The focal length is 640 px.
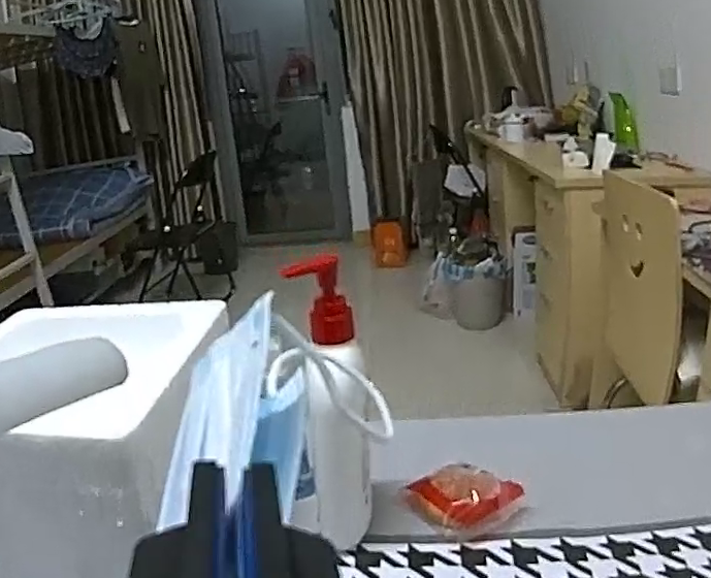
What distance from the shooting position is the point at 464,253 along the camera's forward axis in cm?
266.2

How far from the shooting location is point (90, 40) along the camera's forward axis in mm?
2672

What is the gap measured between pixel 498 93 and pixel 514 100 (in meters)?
0.336

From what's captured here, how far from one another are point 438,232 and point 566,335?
164.0 centimetres

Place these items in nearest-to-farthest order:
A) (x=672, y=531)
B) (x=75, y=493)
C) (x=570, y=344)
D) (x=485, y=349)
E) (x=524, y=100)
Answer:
(x=75, y=493) < (x=672, y=531) < (x=570, y=344) < (x=485, y=349) < (x=524, y=100)

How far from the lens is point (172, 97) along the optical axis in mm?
3670

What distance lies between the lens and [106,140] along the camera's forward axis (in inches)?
146.86

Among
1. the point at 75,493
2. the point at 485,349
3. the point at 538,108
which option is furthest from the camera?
the point at 538,108

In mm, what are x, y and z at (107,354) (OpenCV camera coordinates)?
(-84, 22, 204)

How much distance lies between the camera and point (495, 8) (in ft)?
11.434

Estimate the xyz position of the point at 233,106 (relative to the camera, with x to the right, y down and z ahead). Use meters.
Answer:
(-0.753, -1.178, 3.911)

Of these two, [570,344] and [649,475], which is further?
[570,344]

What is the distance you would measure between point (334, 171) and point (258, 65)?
83.8 cm

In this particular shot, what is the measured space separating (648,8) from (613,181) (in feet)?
4.293

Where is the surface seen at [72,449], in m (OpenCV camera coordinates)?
(-0.130, 0.075, 0.267)

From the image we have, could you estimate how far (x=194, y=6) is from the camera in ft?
11.812

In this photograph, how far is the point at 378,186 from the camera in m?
3.799

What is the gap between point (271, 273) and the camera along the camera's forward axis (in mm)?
3584

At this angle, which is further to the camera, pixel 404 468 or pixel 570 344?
pixel 570 344

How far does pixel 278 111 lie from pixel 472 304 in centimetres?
201.6

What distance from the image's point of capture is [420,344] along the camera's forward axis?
2.535 m

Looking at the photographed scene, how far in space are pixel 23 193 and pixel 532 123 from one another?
279.9 cm

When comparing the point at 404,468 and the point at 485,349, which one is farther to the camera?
the point at 485,349
